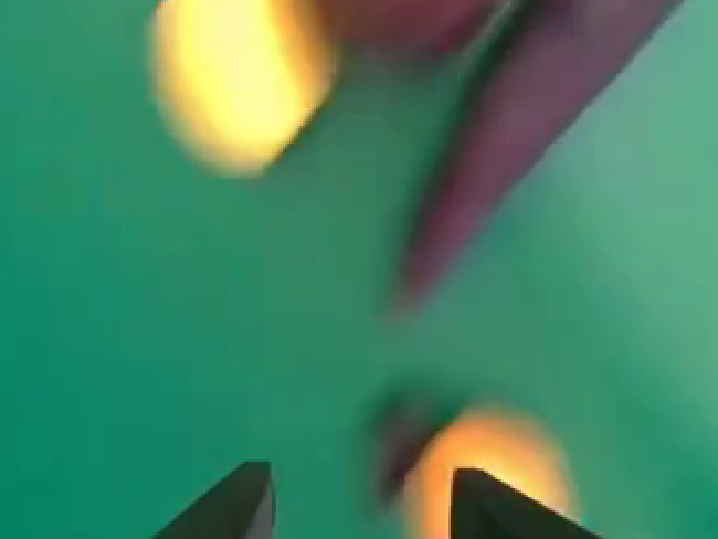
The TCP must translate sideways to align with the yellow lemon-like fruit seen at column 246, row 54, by 2.9 cm left.
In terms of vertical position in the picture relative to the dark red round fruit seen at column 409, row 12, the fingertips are further down.
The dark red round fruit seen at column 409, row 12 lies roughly 17.1 cm from the fingertips.
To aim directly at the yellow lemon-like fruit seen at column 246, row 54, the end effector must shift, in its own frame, up.
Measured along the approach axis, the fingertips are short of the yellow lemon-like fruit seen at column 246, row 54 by 16.4 cm.
